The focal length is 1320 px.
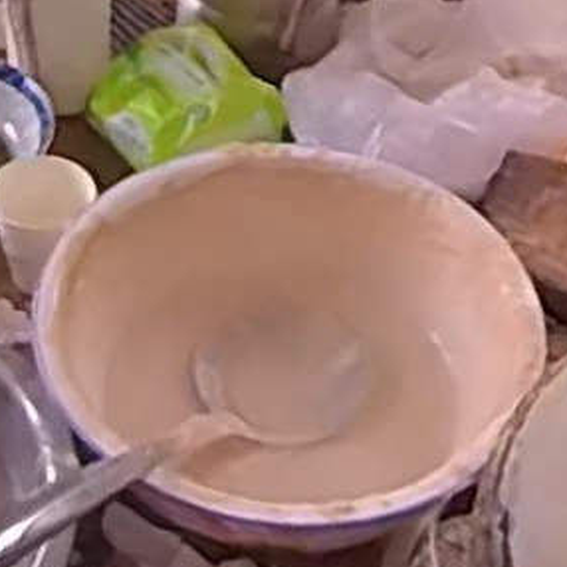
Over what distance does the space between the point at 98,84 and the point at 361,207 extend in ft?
0.788

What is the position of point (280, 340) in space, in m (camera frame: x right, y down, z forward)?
(-0.002, 0.035, 0.838)

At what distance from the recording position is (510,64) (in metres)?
1.022

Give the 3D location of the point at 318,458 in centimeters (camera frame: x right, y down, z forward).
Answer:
(2.0, 10.2, 78.4)

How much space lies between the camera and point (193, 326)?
2.721ft

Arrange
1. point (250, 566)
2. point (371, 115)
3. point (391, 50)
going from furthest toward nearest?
point (391, 50) > point (371, 115) > point (250, 566)

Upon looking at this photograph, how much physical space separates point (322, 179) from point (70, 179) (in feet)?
0.547

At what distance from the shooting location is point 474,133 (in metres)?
0.910

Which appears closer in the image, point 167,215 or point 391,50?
point 167,215

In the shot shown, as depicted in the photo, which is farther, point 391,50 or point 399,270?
point 391,50

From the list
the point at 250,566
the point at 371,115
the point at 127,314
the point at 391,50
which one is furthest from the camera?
the point at 391,50

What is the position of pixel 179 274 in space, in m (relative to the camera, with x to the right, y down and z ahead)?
(-0.066, -0.006, 0.830)

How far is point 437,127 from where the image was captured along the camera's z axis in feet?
2.957

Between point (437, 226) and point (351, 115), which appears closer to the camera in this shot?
point (437, 226)

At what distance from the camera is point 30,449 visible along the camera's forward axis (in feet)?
2.312

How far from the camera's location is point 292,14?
983 mm

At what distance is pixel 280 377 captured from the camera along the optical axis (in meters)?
0.835

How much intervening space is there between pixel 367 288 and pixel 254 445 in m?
0.127

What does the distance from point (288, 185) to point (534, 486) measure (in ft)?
0.920

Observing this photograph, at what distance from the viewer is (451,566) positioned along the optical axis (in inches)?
25.28

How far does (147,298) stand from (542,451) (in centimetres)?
27.5

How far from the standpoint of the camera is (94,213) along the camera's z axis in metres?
0.803

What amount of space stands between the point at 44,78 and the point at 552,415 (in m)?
0.462
